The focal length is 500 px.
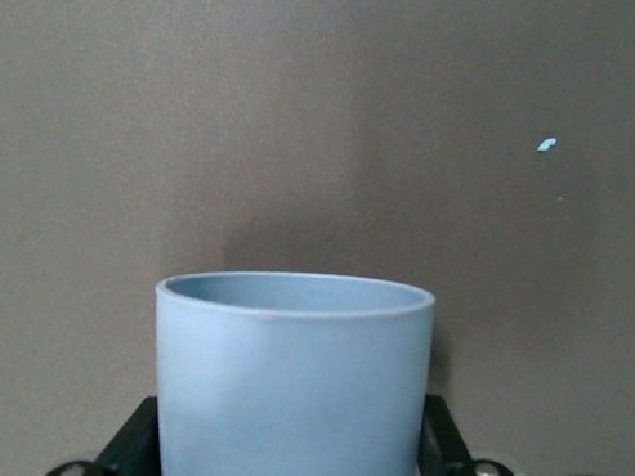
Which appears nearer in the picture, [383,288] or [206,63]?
[383,288]

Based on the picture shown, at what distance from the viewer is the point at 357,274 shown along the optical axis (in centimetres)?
18.4

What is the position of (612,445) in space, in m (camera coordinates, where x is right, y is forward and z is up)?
(0.107, 0.179, -0.076)

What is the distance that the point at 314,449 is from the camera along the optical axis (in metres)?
0.107

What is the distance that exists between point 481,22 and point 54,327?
0.198 m

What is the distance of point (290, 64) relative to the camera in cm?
19.1

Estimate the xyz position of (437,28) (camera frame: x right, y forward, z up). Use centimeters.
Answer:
(4.6, 19.2, 8.1)

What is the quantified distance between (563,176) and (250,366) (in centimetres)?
14.4

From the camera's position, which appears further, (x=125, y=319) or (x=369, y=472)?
(x=125, y=319)

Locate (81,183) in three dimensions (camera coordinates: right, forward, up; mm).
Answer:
(-88, 186, 20)

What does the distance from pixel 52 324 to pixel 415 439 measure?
0.135 metres

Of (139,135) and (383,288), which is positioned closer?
(383,288)

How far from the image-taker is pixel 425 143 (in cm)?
18.8

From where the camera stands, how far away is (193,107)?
0.189 metres

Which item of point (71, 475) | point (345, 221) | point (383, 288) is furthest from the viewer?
point (345, 221)

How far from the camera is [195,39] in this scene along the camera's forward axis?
191 mm

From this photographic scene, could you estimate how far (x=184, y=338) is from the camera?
11.4 centimetres

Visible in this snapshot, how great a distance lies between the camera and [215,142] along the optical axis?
18.8 cm

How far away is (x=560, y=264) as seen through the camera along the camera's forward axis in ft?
0.607

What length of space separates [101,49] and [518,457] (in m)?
0.217

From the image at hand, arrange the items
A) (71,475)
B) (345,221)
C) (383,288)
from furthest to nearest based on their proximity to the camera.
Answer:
(345,221), (383,288), (71,475)

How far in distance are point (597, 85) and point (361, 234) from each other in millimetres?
108
